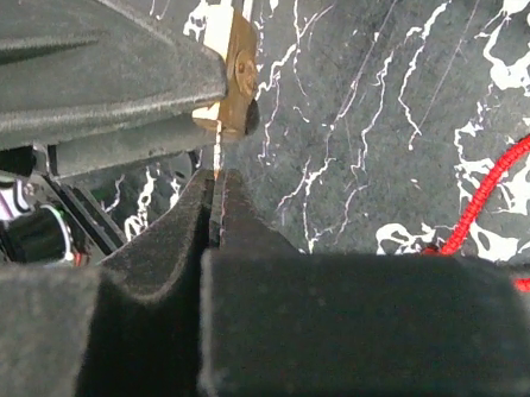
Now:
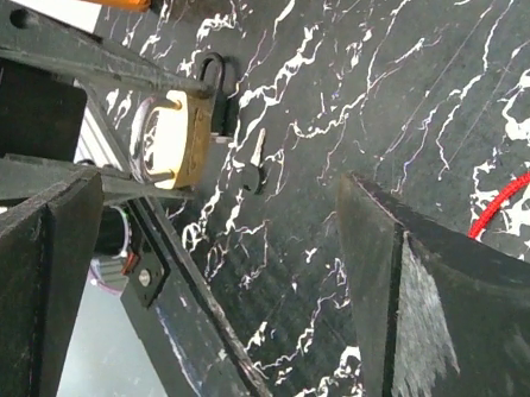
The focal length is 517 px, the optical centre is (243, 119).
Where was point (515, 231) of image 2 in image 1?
[520, 209]
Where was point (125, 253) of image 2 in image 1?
[70, 255]
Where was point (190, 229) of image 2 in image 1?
[132, 223]
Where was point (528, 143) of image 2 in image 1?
[525, 92]
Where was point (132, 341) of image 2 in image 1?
hidden
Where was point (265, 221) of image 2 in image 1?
hidden
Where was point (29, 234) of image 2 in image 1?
on the gripper
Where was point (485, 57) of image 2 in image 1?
out of view
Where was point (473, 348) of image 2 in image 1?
on the gripper
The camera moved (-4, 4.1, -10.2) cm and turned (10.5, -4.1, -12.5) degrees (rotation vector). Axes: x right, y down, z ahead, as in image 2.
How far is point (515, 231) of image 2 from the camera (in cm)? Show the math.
In image 1: (520, 209)
Lens distortion: small
Corrected for the turn = (520, 209) rotated by (-10.5, 4.1, 12.5) degrees = (549, 387)
Shift in y = 387 - 231 = 156 px
Pixels from centre = 387 - 119 = 268 px
Depth = (focal length * move down - pixels from centre * move ahead) / shift = (517 * 4.1 - 268 * (-10.2)) / 156 = (2119.7 - (-2733.6)) / 156 = 4853.3 / 156 = 31.1 cm
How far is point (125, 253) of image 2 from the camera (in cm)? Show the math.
In image 1: (70, 255)
Lens distortion: small
Corrected for the turn = (70, 255) rotated by (-10.5, 4.1, 12.5) degrees = (64, 318)
Shift in y = 318 - 253 = 65 px
Pixels from centre = 318 - 119 = 199 px
Depth = (focal length * move down - pixels from centre * move ahead) / shift = (517 * 4.1 - 199 * (-10.2)) / 65 = (2119.7 - (-2029.8)) / 65 = 4149.5 / 65 = 63.8 cm
